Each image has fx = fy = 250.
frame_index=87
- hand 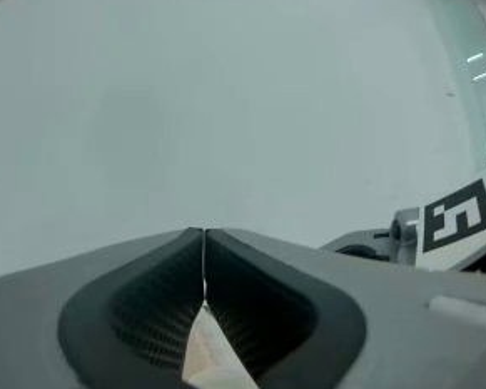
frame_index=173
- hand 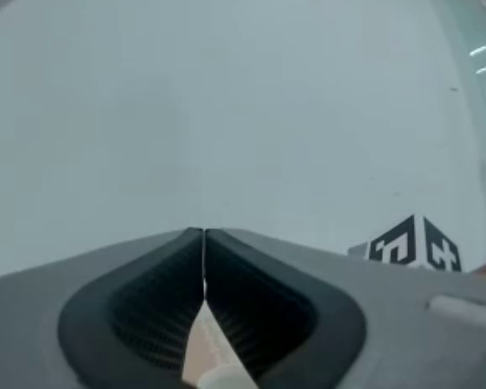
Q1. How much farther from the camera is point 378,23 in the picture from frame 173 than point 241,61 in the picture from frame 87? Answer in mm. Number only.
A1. 170

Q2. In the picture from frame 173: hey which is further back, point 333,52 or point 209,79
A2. point 333,52

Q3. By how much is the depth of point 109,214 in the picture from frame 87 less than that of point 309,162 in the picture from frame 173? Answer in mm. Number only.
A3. 170

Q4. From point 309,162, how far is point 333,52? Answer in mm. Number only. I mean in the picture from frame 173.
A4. 432

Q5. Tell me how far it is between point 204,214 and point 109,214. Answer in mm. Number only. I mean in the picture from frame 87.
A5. 261

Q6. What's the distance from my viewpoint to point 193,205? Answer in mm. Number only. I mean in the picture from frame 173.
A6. 719

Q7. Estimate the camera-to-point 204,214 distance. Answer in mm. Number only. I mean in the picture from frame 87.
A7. 722

